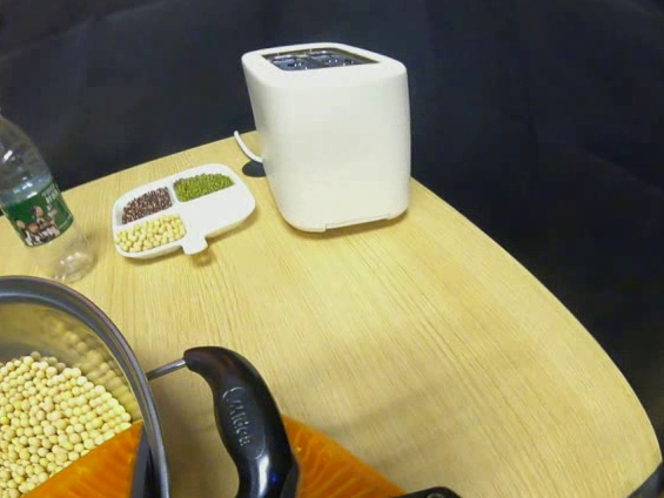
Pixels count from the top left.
If you measured straight from the spot at (333, 352) to the spot at (348, 395) with a ruler, what would you get? (Unit: meters) Format: JSON
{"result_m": 0.036}

For this image, is the spot at (219, 240) less than 0.14 meters away from the camera? Format: JSON
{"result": false}

Need the closer of the spot at (389, 228) and the spot at (0, 449) to the camera. Format: JSON
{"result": "spot at (0, 449)"}

Which has more distance from the camera: the spot at (269, 409) or the spot at (333, 352)? Format: JSON
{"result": "spot at (333, 352)"}

